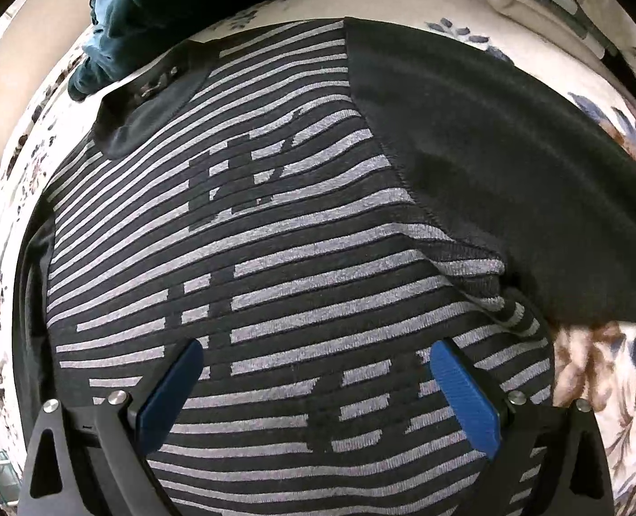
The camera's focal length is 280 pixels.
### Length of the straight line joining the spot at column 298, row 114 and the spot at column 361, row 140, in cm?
It's about 4.9 cm.

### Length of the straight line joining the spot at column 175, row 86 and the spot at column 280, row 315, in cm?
It's about 23.3 cm.

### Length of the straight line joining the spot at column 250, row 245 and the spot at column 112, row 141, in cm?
It's about 21.8 cm.

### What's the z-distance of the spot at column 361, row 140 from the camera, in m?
It's roughly 0.153 m from the lens.

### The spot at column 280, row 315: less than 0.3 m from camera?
Yes

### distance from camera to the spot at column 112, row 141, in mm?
About 209 mm from the camera.

